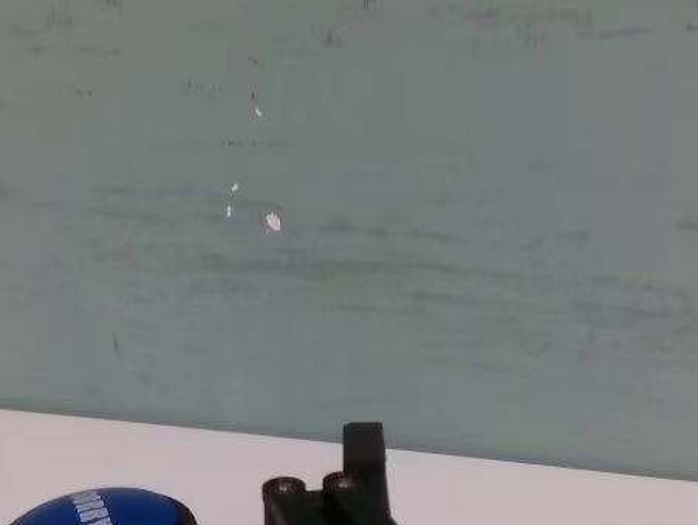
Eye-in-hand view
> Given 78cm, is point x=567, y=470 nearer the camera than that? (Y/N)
Y
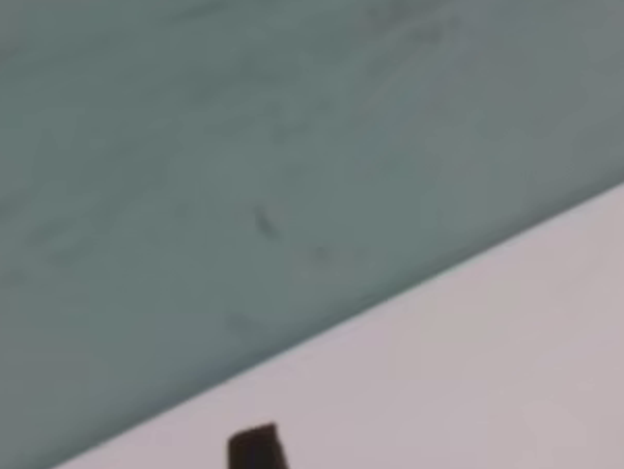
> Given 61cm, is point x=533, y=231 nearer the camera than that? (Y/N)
Y
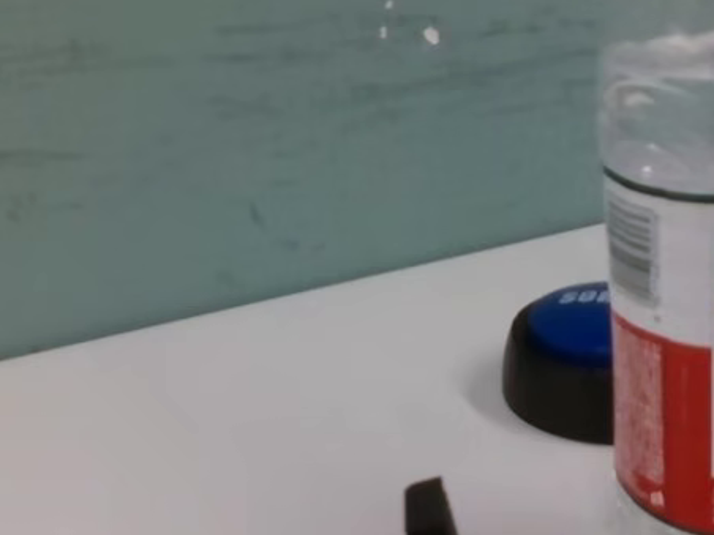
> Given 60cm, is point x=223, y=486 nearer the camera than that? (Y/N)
Y
